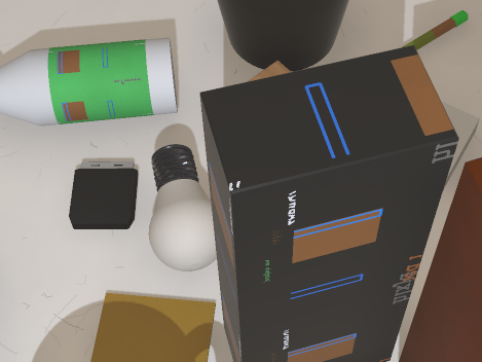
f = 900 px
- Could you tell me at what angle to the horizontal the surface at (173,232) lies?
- roughly 33 degrees
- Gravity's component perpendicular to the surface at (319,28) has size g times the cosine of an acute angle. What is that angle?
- roughly 82 degrees
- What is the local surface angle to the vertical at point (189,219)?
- roughly 78 degrees
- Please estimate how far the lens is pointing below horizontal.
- roughly 58 degrees
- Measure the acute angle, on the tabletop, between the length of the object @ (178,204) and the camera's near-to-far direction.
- roughly 10 degrees
